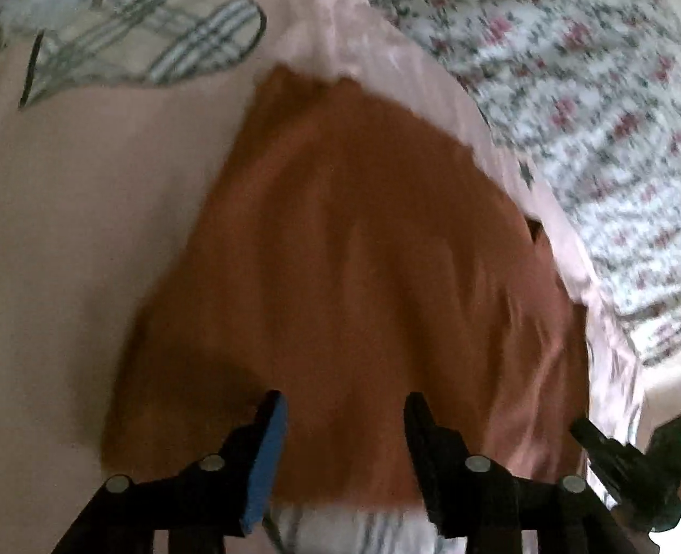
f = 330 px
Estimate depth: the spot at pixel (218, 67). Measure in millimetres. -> 185
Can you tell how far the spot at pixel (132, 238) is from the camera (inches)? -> 5.1
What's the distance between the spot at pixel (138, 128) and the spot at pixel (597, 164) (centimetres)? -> 54.1
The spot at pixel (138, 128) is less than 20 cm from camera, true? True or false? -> true
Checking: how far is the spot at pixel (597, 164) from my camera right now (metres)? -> 0.366
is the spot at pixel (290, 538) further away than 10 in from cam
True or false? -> false
